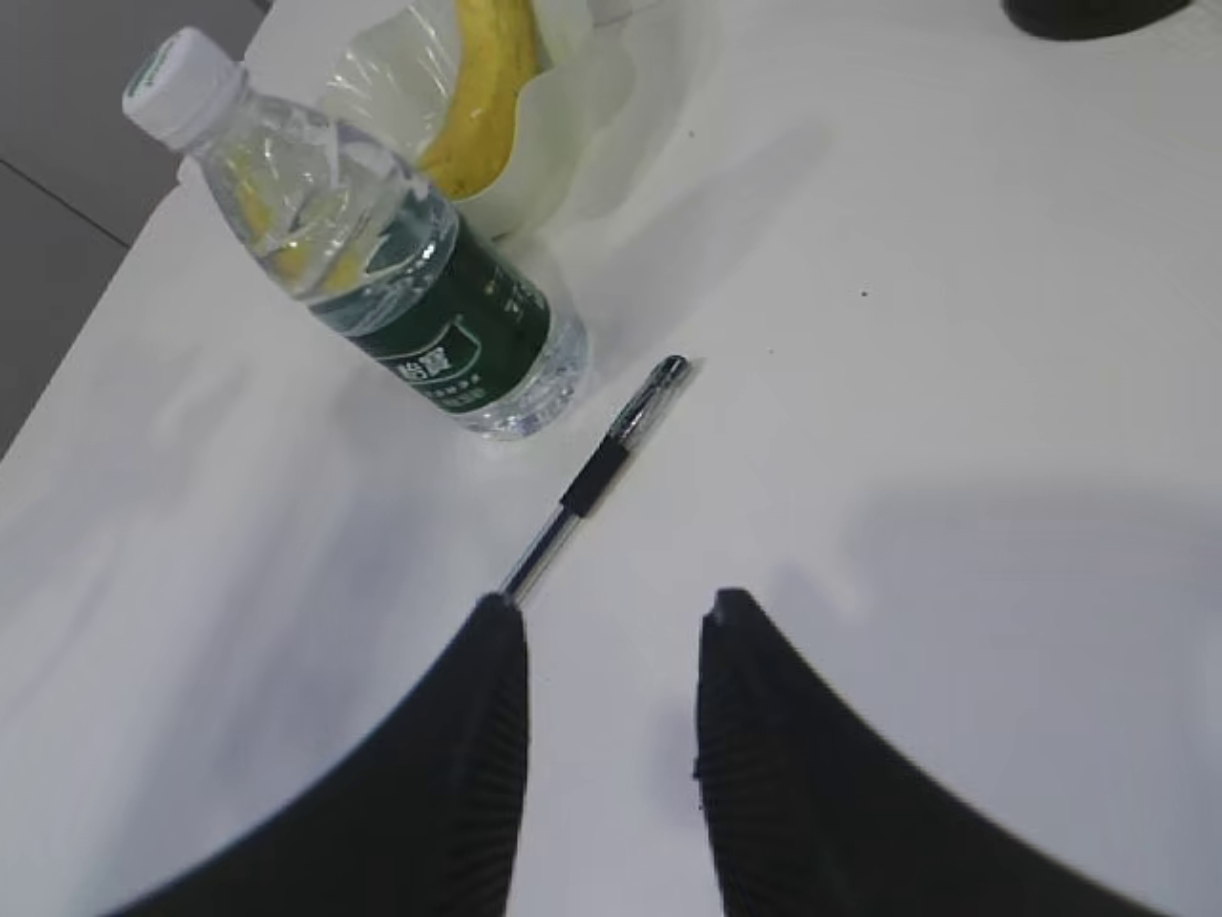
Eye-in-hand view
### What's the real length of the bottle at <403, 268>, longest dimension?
The estimated length of the bottle at <403, 268> is 7.1 in.

